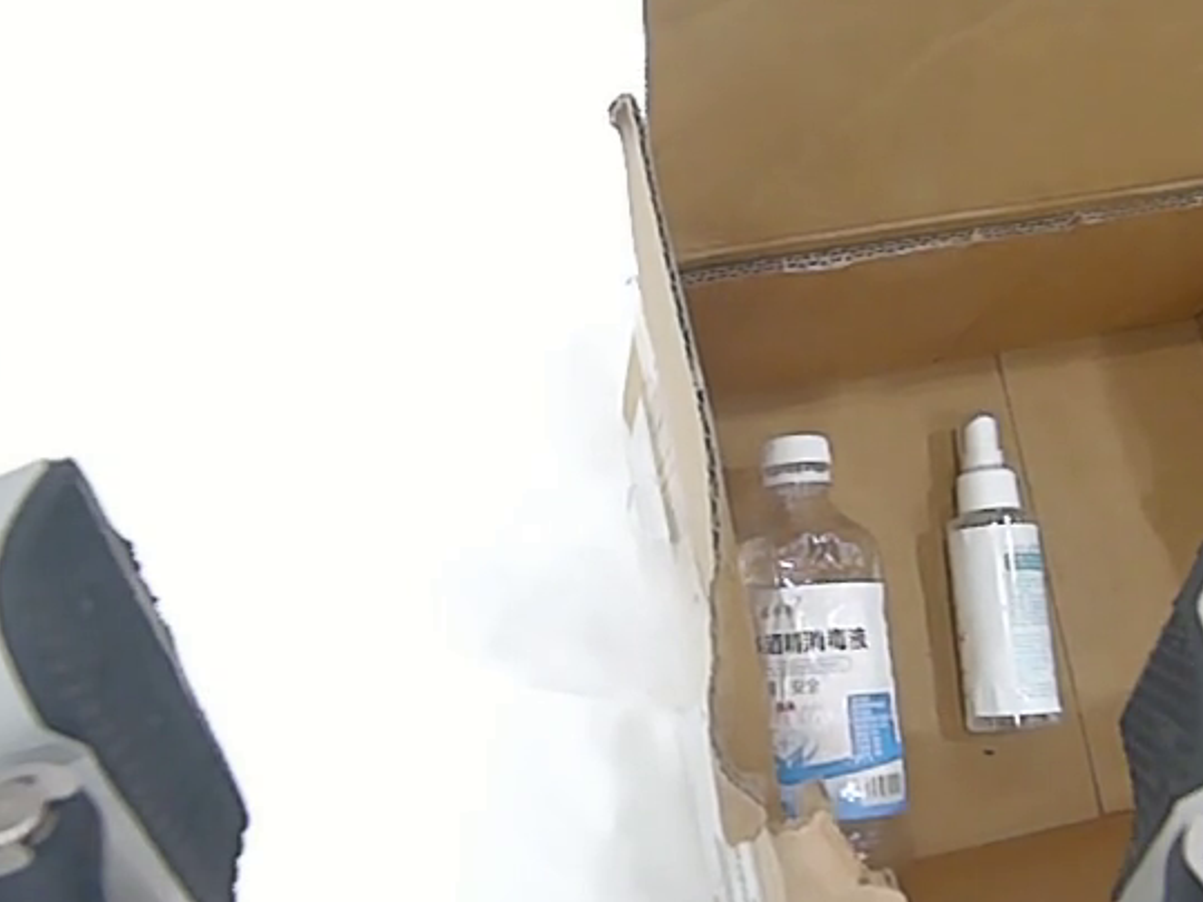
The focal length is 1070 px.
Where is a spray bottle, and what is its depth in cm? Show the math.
Position in the image: (1001, 619)
Edges: (981, 413), (1016, 728)
Apparent span = √((1016 - 981)² + (728 - 413)²) = 317 px
Physical span ≈ 14.0 cm
Depth = focal length · physical span / apparent span = 1070 · 14.0 / 317 = 47.3 cm
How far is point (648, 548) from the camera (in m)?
0.486
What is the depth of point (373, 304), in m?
0.499
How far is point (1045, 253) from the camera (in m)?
0.391
